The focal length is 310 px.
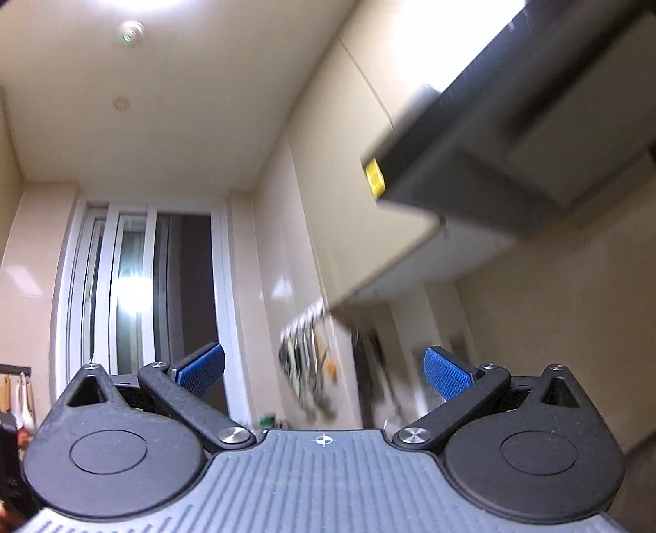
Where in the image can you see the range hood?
[513,135]

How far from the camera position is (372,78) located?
64.5 cm

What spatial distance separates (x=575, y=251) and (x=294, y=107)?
1049 mm

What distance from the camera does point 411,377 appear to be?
2.725ft

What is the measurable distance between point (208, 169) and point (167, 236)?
0.357m

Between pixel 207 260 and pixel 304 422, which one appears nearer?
pixel 304 422

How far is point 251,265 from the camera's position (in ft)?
4.322

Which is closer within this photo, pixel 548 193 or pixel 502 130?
pixel 502 130

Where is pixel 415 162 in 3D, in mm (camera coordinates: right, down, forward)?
(109, -136, 347)

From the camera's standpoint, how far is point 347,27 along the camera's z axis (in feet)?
2.399

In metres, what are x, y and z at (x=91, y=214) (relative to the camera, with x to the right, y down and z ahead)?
(-1.138, -0.291, 1.157)

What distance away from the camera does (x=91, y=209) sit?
1.165 meters

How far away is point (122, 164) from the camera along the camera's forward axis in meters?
1.060

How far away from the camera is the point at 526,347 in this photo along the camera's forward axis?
0.666m

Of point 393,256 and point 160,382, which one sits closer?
point 160,382

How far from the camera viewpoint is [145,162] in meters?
1.105

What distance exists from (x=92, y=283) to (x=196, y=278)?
49.9cm

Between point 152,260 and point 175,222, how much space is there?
0.224 m
